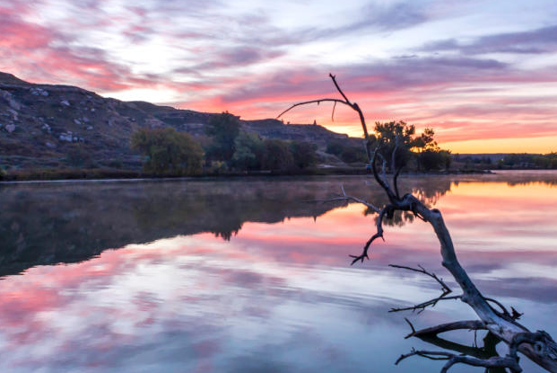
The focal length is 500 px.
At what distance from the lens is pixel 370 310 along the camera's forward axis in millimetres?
11380

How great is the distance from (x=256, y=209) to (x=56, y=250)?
16.7 meters

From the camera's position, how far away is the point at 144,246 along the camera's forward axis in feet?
65.6

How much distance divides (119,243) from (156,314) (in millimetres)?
10420

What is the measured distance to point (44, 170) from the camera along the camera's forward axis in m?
79.3

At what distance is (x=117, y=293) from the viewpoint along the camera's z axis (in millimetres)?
12917

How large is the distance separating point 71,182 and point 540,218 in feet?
199

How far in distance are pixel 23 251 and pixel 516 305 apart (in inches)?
668

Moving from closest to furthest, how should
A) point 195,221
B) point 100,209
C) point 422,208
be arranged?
1. point 422,208
2. point 195,221
3. point 100,209

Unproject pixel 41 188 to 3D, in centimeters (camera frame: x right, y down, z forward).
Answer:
(-2659, 37, 5641)

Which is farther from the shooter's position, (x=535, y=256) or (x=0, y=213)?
(x=0, y=213)

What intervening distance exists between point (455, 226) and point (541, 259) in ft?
29.1

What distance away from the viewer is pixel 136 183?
68499 millimetres

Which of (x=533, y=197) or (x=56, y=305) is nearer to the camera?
(x=56, y=305)

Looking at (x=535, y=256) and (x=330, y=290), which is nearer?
(x=330, y=290)

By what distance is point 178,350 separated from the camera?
910 cm

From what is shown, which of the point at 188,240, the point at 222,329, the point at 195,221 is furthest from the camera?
the point at 195,221

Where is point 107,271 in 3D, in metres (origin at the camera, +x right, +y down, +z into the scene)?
(-5.34, 2.70, 15.48)

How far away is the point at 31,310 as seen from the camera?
37.5ft

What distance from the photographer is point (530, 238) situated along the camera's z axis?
21842 mm

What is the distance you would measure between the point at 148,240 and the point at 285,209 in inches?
564

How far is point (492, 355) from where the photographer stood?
8.83m

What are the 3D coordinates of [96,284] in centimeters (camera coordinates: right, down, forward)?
(-509, 277, 1387)
